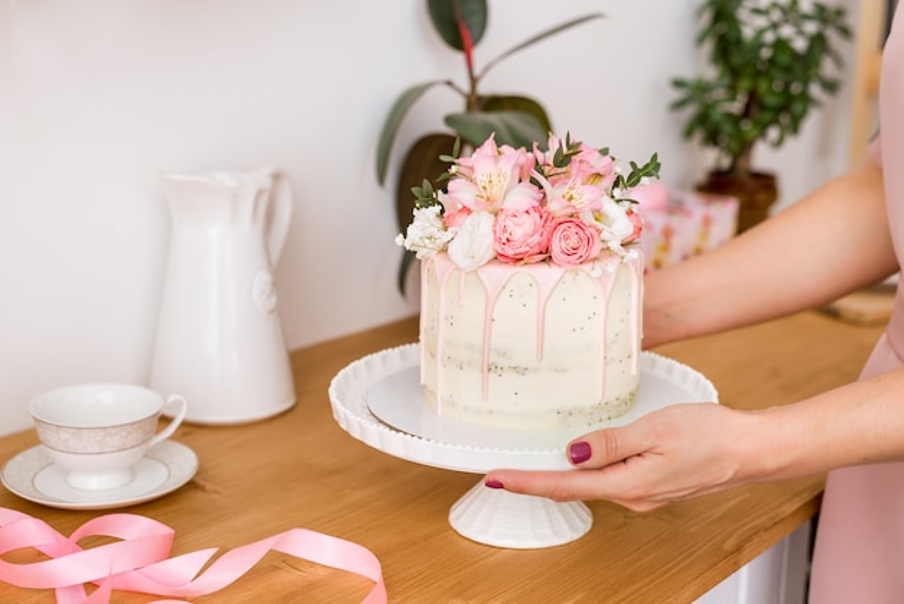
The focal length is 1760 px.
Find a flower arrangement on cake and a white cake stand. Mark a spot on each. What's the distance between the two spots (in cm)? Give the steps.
Flower arrangement on cake: at (527, 207), depth ≈ 131.6 cm
White cake stand: at (483, 448), depth ≈ 129.3 cm
Offset in the image plane ≈ 18.2 cm
Depth offset = 131.6 - 129.3 = 2.3 cm
Straight-line distance = sqrt(offset in the image plane^2 + depth offset^2) = sqrt(18.2^2 + 2.3^2) = 18.3 cm
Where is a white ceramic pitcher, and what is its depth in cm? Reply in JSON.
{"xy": [223, 298], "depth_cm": 156.8}
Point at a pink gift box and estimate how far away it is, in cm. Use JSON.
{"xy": [683, 223], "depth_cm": 204.6}
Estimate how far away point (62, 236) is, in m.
1.56
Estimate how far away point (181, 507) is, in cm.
141.9
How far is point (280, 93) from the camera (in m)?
1.72
